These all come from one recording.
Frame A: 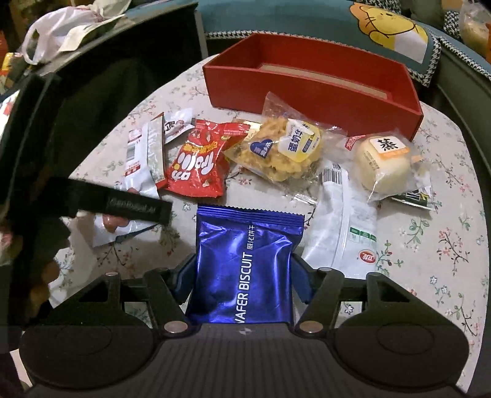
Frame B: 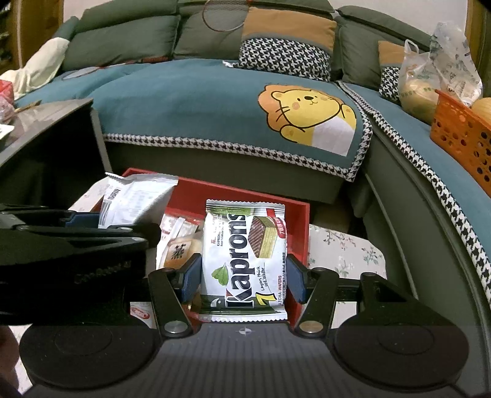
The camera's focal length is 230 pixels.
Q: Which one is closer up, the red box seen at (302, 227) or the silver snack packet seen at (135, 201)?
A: the silver snack packet
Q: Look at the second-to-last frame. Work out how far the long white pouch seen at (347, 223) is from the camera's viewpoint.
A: roughly 179 millimeters
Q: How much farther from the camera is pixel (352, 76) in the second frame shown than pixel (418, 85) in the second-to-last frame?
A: 320 millimeters
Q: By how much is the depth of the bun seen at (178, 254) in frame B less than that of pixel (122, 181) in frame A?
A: 34 millimeters
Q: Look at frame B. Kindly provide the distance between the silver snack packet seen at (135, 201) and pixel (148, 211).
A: roughly 14 millimeters
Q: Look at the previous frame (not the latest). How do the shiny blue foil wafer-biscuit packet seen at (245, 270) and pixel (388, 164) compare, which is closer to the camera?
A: the shiny blue foil wafer-biscuit packet seen at (245, 270)
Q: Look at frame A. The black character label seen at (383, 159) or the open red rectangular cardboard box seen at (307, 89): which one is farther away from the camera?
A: the open red rectangular cardboard box
